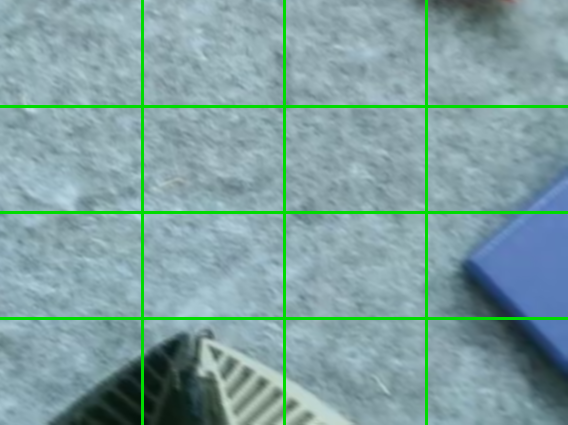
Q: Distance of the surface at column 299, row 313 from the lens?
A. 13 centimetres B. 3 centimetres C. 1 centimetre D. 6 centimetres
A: A.
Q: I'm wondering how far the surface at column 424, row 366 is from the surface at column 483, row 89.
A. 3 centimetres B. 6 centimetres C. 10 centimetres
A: B.
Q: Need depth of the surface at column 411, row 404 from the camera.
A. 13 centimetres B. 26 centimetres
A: A.
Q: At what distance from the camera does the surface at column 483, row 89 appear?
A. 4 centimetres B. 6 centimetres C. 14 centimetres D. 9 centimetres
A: C.
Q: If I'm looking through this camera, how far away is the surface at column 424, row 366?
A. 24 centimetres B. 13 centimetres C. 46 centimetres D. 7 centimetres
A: B.
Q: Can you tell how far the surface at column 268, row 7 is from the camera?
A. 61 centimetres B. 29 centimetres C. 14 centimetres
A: C.
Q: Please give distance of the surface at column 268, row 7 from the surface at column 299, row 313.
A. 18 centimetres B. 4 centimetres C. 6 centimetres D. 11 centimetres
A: C.
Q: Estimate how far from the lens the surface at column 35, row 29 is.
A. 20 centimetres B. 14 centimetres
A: B.
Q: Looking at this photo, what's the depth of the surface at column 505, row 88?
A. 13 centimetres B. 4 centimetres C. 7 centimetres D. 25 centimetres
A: A.
